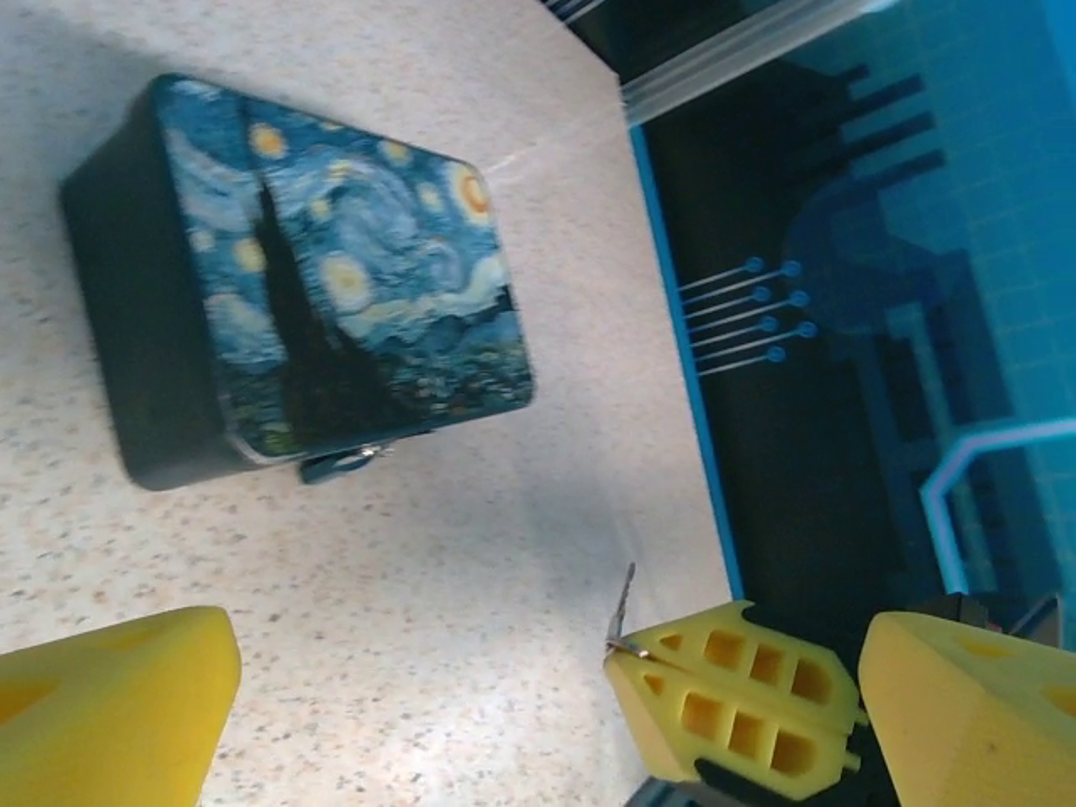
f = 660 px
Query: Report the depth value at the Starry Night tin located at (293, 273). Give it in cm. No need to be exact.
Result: The z-distance from the camera to the Starry Night tin located at (293, 273) is 23 centimeters.
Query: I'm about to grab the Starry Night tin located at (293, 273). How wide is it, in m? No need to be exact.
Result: The Starry Night tin located at (293, 273) is roughly 0.18 meters across.
